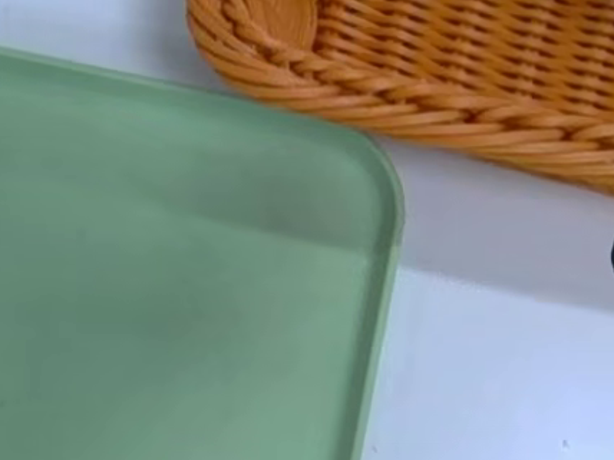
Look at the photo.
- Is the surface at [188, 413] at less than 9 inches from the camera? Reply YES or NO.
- NO
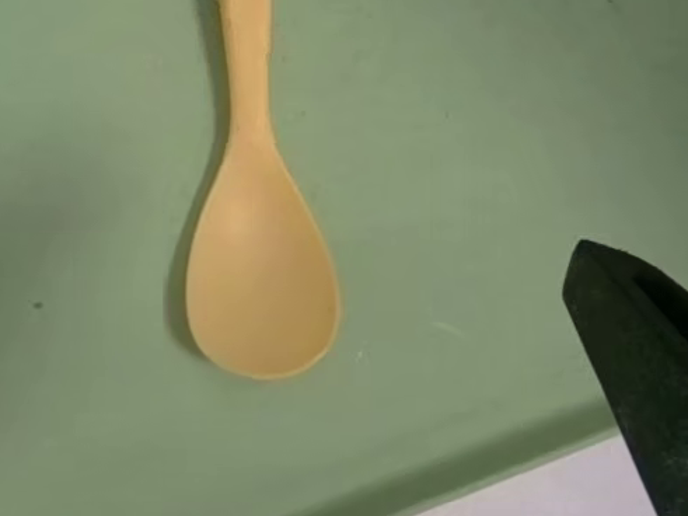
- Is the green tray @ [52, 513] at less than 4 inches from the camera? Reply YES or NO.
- NO
